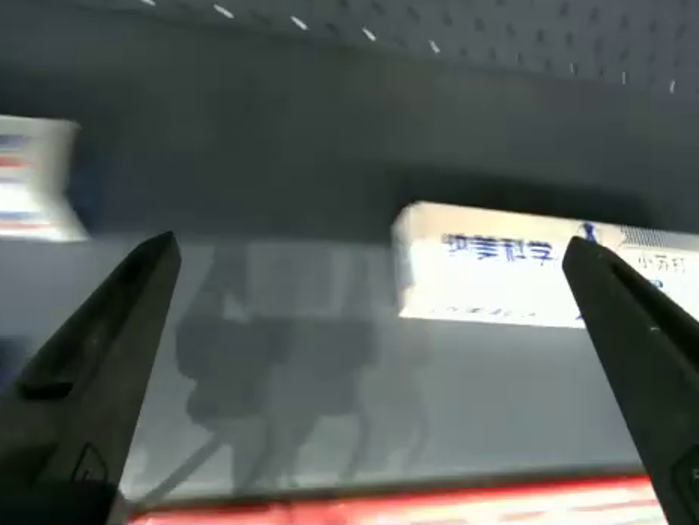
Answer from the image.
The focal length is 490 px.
Q: Depth reading at point 39,149?
1) 48.1 cm
2) 12.6 cm
3) 19.7 cm
4) 30.8 cm
A: 3
Q: How much more distant than point 21,304 is point 447,113?
1) 8.1 cm
2) 25.0 cm
3) 11.8 cm
4) 17.2 cm
A: 3
Q: Quick one: depth of point 435,345?
1) 53.6 cm
2) 27.9 cm
3) 103.0 cm
A: 2
Q: Estimate depth: point 453,435.
1) 44.8 cm
2) 26.0 cm
3) 8.8 cm
4) 15.1 cm
A: 2
Q: Tell me: point 90,23 or point 412,56, which is nearer the camera?
1) point 412,56
2) point 90,23
A: 2
